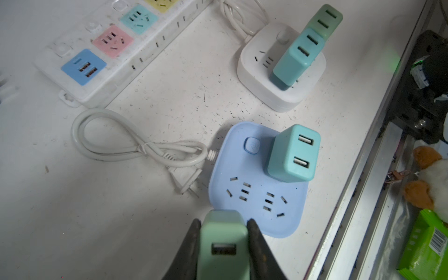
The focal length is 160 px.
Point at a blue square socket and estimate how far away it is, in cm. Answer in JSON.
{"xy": [84, 66], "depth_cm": 17.4}
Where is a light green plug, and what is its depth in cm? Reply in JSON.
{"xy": [325, 20], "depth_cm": 16.3}
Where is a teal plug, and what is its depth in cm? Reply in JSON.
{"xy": [293, 159], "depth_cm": 12.2}
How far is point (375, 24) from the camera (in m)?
0.279
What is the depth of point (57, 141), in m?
0.179
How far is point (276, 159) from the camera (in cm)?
13.8
